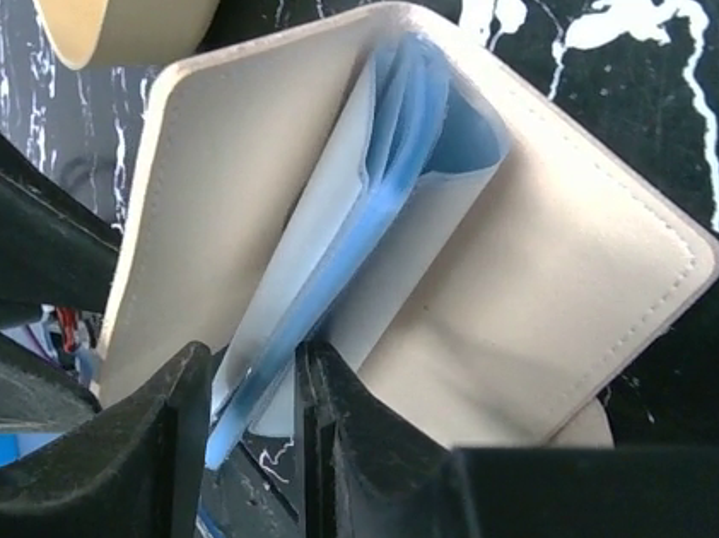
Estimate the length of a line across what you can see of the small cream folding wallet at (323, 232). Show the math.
Physical size ~ 9.8 cm
Edge pixels: (124, 244), (681, 213)
Size in the image = sqrt((681 - 124)**2 + (244 - 213)**2) = 558 px
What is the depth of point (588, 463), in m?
0.034
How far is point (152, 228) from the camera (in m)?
0.127
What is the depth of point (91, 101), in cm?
34.3
